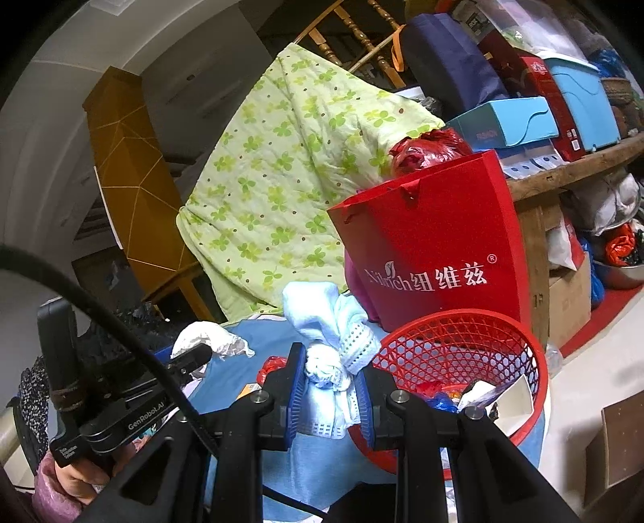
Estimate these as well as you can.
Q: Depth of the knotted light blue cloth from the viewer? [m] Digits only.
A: 0.110
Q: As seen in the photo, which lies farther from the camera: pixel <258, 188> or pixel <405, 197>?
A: pixel <258, 188>
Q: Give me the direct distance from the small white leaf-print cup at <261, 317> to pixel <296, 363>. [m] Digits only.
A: not in frame
